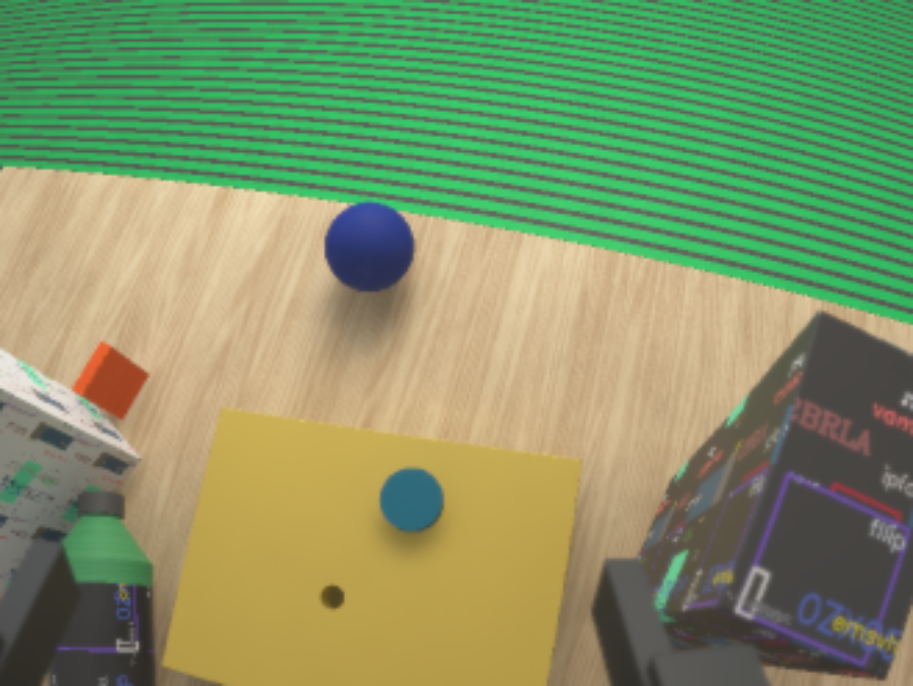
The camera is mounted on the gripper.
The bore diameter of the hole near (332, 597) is 1.3 cm.
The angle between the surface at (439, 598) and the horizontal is 0 degrees.
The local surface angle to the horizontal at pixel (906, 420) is 0 degrees.
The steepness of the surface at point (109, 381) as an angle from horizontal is 89 degrees.
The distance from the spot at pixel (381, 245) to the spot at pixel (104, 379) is 19.4 cm.
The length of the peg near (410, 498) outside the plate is 0.8 cm.
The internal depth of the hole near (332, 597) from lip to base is 1.4 cm.
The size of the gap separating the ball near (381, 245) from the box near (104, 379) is 14.4 cm.
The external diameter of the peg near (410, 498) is 3.2 cm.
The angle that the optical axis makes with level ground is 67 degrees.
